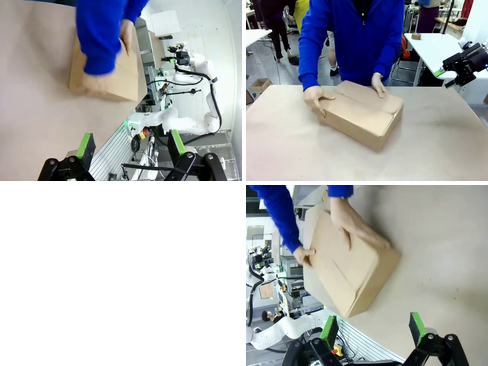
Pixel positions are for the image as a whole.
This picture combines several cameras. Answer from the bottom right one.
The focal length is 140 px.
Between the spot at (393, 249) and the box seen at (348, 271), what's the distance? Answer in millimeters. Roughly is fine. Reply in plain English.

About 149 millimetres, straight-line.

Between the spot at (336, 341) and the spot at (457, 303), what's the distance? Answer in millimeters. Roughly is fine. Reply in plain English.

About 974 millimetres, straight-line.

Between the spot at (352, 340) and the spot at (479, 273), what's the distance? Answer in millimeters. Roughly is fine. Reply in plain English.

About 834 millimetres, straight-line.

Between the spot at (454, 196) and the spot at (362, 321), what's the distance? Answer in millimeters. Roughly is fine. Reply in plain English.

About 528 millimetres, straight-line.

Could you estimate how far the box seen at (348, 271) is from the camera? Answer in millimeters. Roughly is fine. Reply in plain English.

It's about 393 millimetres away.

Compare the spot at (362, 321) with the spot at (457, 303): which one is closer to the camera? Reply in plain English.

The spot at (457, 303) sits closer.

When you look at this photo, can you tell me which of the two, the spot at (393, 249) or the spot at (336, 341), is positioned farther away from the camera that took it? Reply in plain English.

the spot at (336, 341)

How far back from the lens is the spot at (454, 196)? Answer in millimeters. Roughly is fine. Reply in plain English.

I'd estimate 237 millimetres.

